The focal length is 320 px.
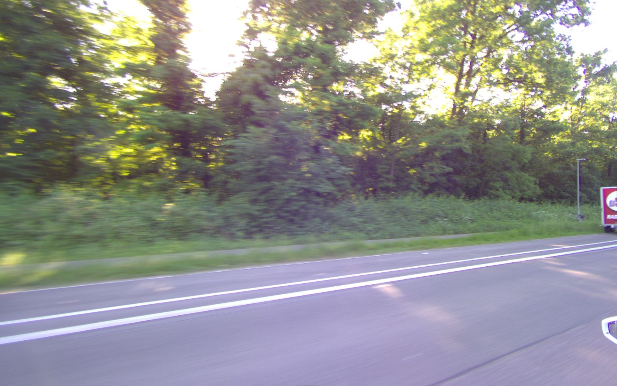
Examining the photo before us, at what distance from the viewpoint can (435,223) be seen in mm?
17136

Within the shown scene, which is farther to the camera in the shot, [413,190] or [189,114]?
[413,190]

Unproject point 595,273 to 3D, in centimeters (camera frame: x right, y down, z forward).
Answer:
(589, 155, 655)

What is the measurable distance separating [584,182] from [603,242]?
110 ft

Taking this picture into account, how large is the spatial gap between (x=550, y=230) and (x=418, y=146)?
830cm

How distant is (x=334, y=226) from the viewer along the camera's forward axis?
47.4 feet

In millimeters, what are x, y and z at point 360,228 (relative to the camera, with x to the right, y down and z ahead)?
(2353, 1544, 15152)

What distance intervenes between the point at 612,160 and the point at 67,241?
53.3 m

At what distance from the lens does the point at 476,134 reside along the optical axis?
99.0 feet

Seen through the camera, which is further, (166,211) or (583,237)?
(583,237)

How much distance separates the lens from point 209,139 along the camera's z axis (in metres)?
16.2

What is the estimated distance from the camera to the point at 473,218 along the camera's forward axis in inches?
782

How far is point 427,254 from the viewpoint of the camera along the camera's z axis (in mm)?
9140

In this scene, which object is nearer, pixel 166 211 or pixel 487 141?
pixel 166 211

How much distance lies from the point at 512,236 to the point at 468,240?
3220 mm

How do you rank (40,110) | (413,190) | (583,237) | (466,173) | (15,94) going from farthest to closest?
1. (466,173)
2. (413,190)
3. (40,110)
4. (583,237)
5. (15,94)

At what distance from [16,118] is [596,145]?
48.7 m

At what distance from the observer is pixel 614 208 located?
1765cm

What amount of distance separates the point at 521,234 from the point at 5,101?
23462 mm

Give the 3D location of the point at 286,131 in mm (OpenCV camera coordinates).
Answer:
(-982, -2466, 12798)

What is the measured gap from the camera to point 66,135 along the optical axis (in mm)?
13892

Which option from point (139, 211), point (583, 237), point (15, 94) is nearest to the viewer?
point (139, 211)

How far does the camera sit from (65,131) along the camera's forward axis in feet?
43.8
